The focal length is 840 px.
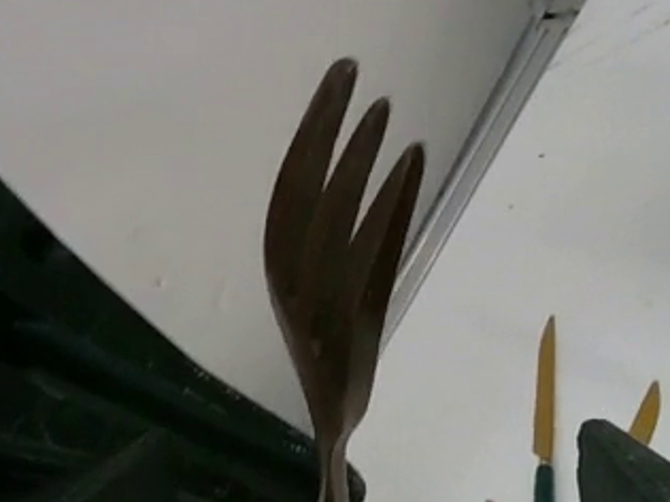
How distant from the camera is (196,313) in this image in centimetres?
79.5

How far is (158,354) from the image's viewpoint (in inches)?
6.57

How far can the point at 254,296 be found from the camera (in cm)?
81.8

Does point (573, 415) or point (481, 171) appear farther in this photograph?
point (481, 171)

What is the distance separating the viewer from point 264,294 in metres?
0.822

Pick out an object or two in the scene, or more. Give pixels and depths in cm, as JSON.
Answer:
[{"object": "fork", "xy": [339, 260], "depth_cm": 9.9}]

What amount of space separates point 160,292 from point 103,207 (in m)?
0.091

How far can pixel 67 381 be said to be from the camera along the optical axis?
16.0 cm

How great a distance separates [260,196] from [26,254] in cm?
64.0

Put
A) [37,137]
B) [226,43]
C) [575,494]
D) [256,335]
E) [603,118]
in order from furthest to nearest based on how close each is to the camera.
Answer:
1. [256,335]
2. [226,43]
3. [37,137]
4. [603,118]
5. [575,494]

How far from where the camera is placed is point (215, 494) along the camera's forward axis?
0.159 m

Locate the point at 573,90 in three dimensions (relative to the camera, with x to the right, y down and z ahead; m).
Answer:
(0.198, -0.133, 0.699)

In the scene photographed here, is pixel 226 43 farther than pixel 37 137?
Yes

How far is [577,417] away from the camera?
20.33 inches

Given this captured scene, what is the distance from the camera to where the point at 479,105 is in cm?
89.4

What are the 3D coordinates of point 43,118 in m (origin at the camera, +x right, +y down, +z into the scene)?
(-0.233, -0.105, 0.710)

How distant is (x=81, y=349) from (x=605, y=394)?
41.4 centimetres
